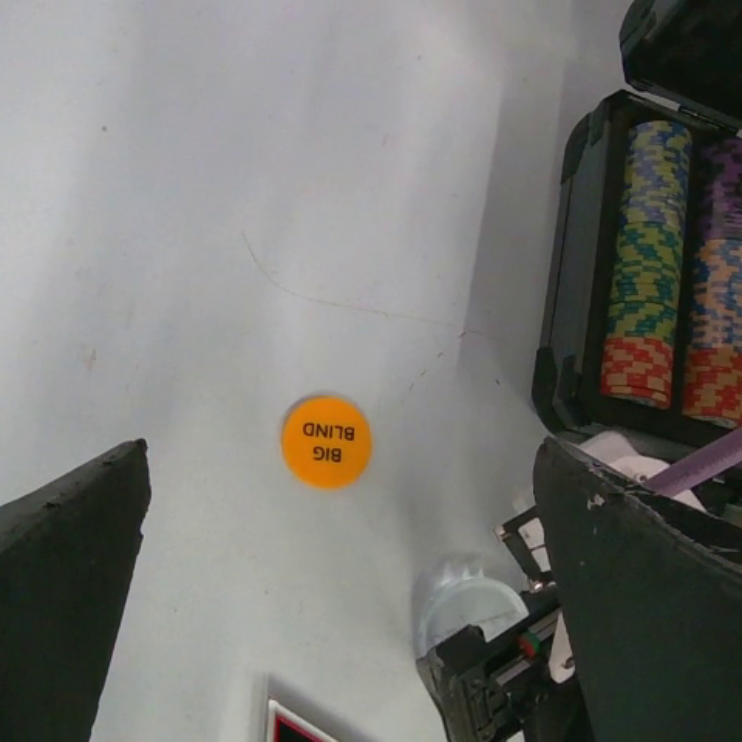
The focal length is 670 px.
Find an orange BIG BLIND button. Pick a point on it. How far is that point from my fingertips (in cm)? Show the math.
Where the fingertips would meet: pixel (339, 457), depth ≈ 14.9 cm
Orange BIG BLIND button: pixel (325, 428), depth ≈ 35.7 cm
Ahead = object depth - fingertip depth = 35.7 - 14.9 = 20.8 cm
Right of the fingertips ≈ -1.0 cm
Down from the fingertips ≈ 1.1 cm
Total distance = √(ahead² + right² + down²) = √(20.8² + (-1.0)² + 1.1²) = 20.9 cm
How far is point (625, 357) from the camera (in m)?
0.346
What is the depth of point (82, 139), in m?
0.353
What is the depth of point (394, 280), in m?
0.386
